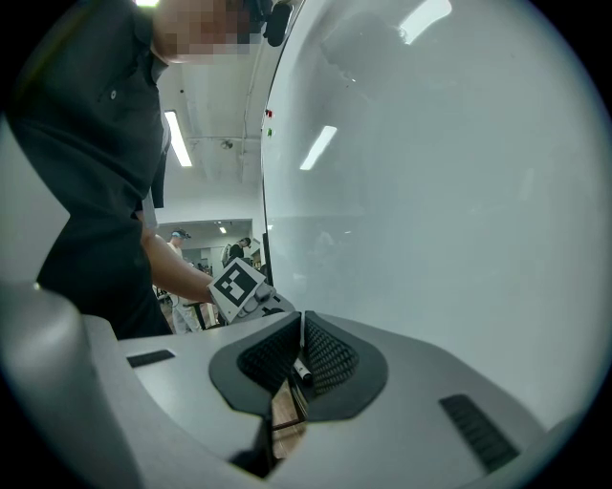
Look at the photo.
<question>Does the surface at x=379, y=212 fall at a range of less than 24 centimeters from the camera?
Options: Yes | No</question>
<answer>Yes</answer>
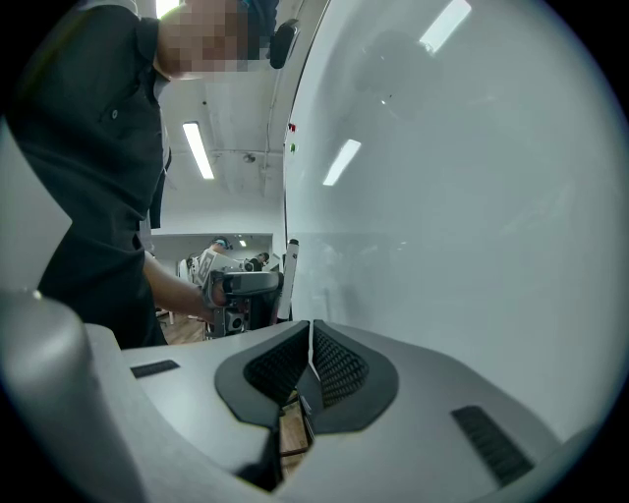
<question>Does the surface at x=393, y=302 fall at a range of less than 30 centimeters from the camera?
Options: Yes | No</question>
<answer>Yes</answer>
